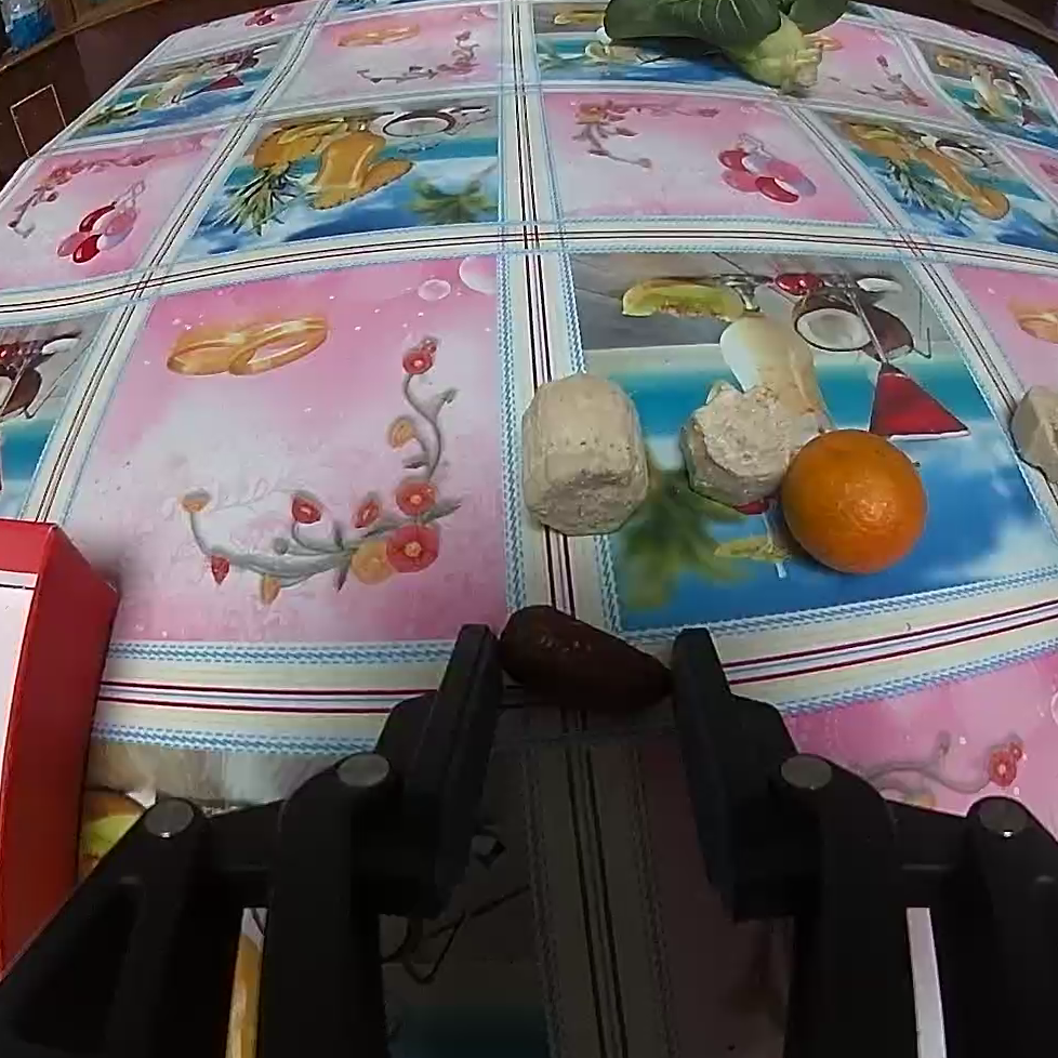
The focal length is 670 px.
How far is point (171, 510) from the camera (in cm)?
14.3
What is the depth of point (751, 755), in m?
0.08
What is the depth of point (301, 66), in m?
0.32
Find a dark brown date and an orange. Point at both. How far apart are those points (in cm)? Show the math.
Dark brown date: pixel (559, 657), depth ~ 11.5 cm
Orange: pixel (854, 500), depth ~ 12.4 cm
Offset in the image plane ~ 6.3 cm
Depth offset = 12.4 - 11.5 = 0.9 cm
Straight-line distance = sqrt(offset in the image plane**2 + depth offset**2) = sqrt(6.3**2 + 0.9**2) = 6.4 cm
